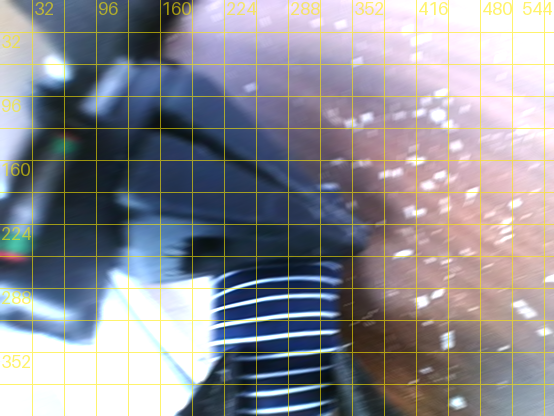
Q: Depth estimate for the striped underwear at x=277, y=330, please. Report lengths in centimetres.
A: 9.3 centimeters
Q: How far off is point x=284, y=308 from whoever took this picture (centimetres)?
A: 9.6 centimeters
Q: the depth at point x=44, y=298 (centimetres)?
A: 3.8 centimeters
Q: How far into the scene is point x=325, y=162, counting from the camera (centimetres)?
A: 15.4 centimeters
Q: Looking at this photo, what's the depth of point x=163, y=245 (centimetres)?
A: 7.1 centimeters
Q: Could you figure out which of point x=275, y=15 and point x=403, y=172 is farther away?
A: Point x=275, y=15
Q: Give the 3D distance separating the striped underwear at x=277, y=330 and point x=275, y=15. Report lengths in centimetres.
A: 22.3 centimeters
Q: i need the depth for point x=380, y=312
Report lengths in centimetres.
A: 12.4 centimeters
